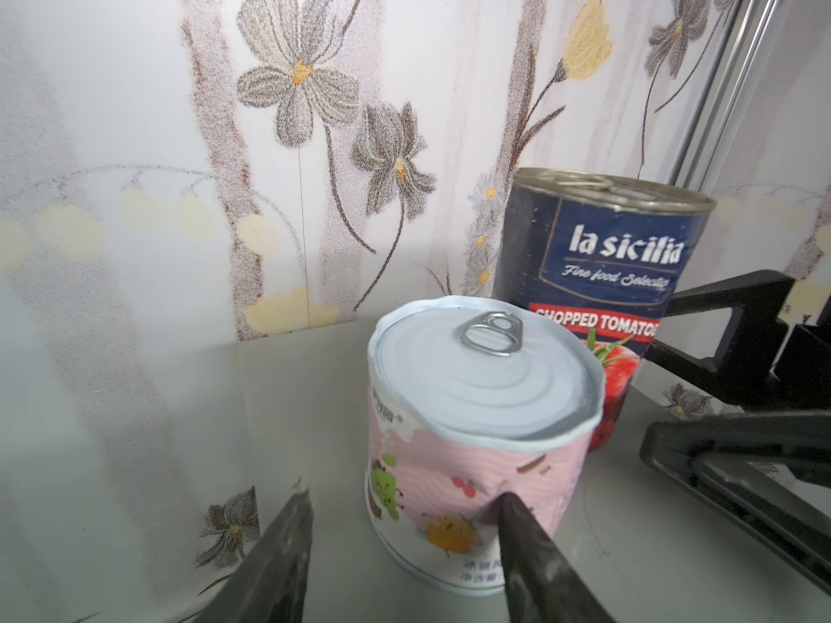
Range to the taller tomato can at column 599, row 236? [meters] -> 0.120 m
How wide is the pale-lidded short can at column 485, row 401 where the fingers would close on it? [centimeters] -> 5.9 cm
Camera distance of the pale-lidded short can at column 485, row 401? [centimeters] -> 9.3 cm
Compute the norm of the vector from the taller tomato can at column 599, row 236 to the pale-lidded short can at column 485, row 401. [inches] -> 2.8 in
